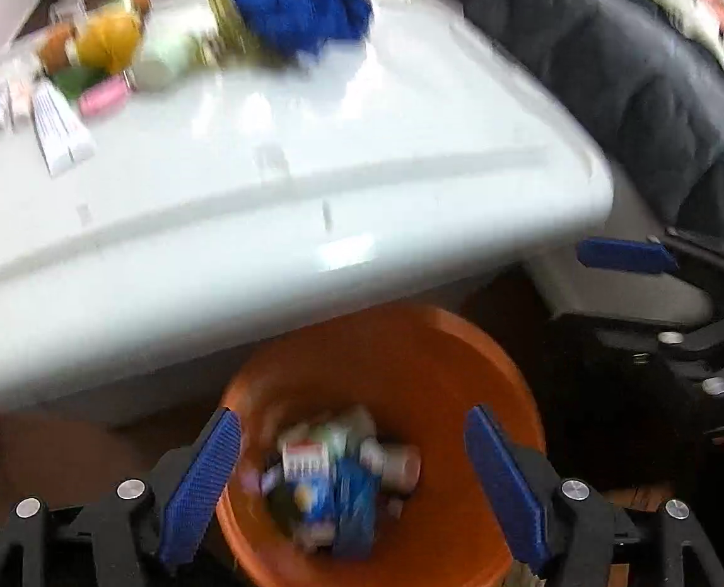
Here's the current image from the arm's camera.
Measure the straight-line distance from the point at 456,393 to the point at 516,511. (in inches)
Answer:
11.2 inches
Which one is farther, camera-wise: the point at 473,400 or the point at 255,388?
Answer:
the point at 473,400
Could you estimate how far the point at 516,511 is from the camera in inches?
Answer:
2.9 inches
If you stretched a string from the point at 255,388 straight to the point at 585,349, how long would it be in inches?
Answer:
8.2 inches
Where along the depth axis is the point at 443,514, counting from the camera in inches?
Answer:
14.2 inches
For my depth test, please say which of the point at 456,393 and the point at 585,349 is the farther object.
Answer:
the point at 456,393
